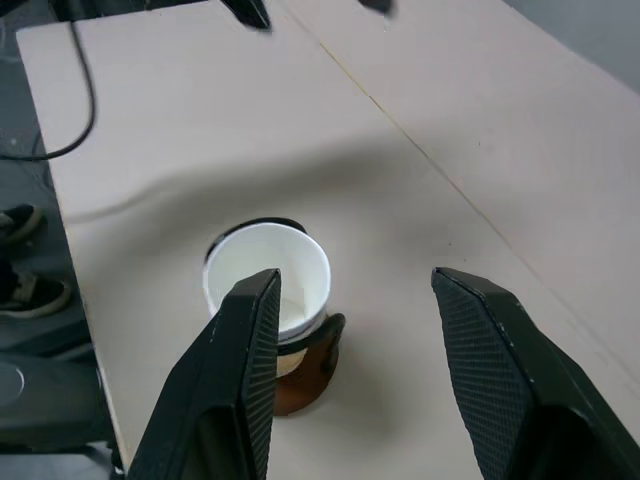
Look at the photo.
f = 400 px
How far off is the surface at (262, 413) from whoever took this picture? In cm, please. Answer in JSON.
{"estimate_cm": 7.2}
How far off is the surface at (528, 247) from whoever took this picture? In cm, please. Answer in JSON.
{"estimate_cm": 41.7}
How far off is the surface at (149, 290) from whoever took this picture? In cm, please. Answer in JSON.
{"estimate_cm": 35.7}
How far off is the surface at (493, 426) from whoever took this picture? In cm, please. Answer in JSON.
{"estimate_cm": 7.1}
How far off is the surface at (86, 286) from whoever took this picture? In cm, please. Answer in JSON.
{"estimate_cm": 35.3}
